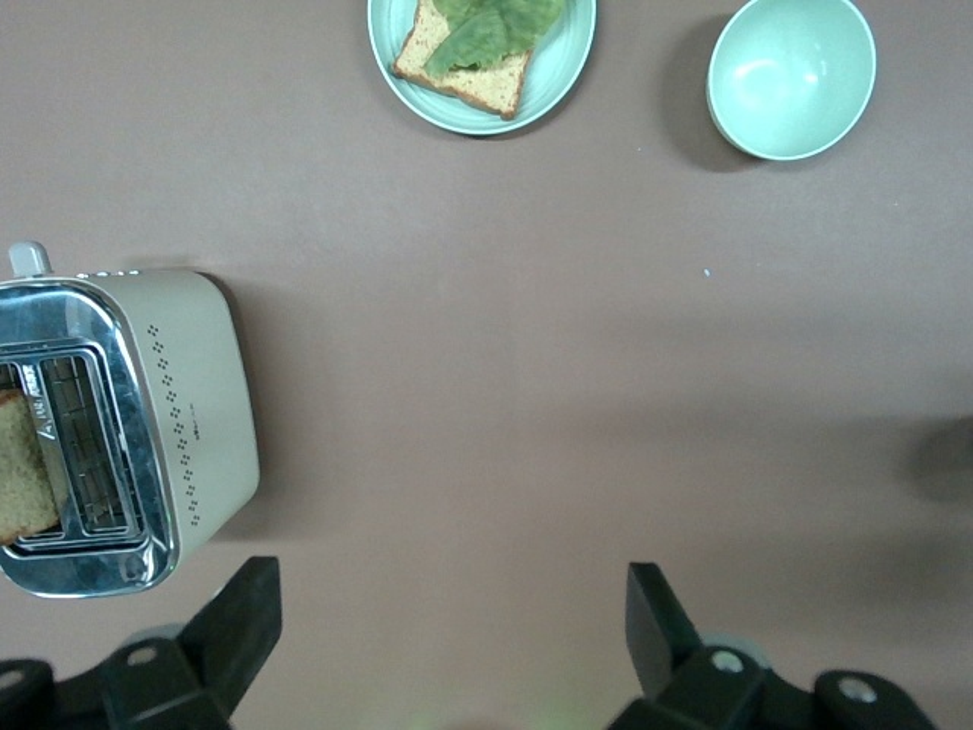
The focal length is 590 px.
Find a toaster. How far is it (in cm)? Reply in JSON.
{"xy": [123, 358], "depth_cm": 42.4}
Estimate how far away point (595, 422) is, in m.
0.603
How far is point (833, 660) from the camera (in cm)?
64.7
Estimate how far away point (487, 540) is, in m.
0.634
